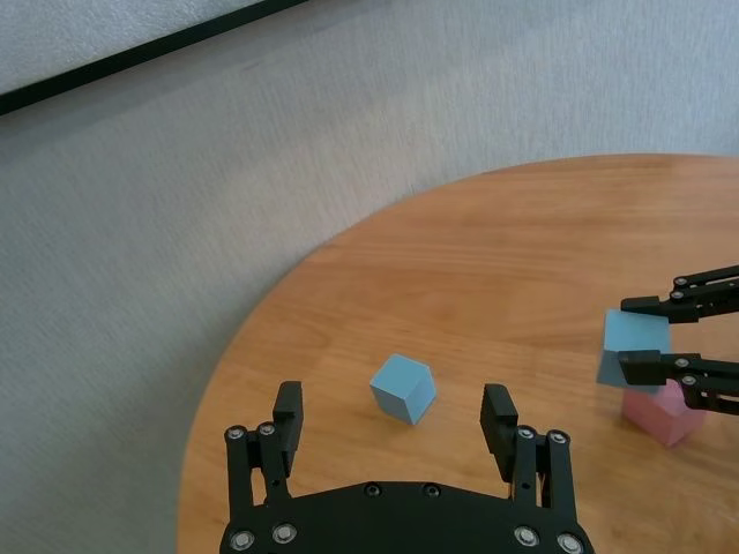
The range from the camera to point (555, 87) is 654 mm.
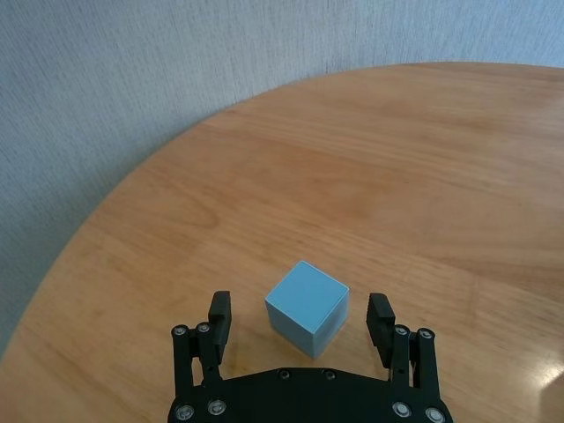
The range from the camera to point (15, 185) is 310 mm.
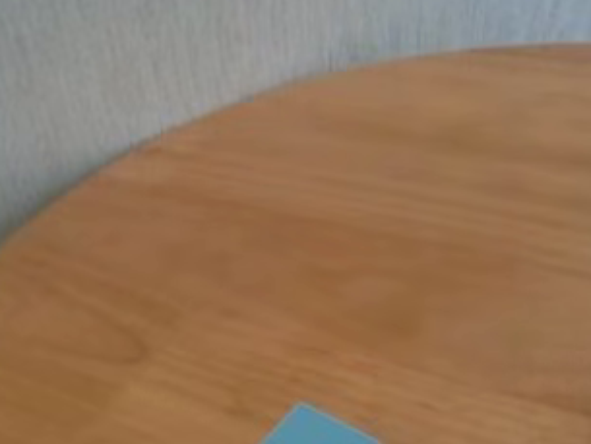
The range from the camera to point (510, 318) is 305 mm.
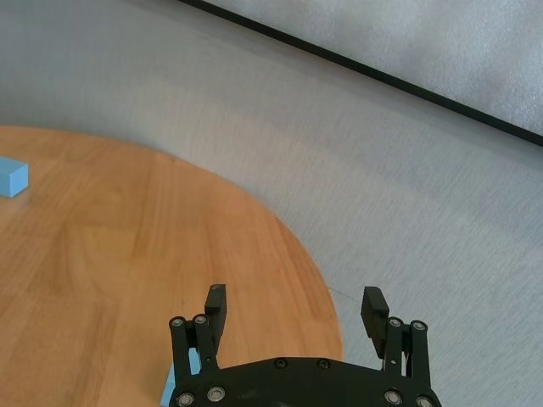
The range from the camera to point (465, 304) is 556 mm.
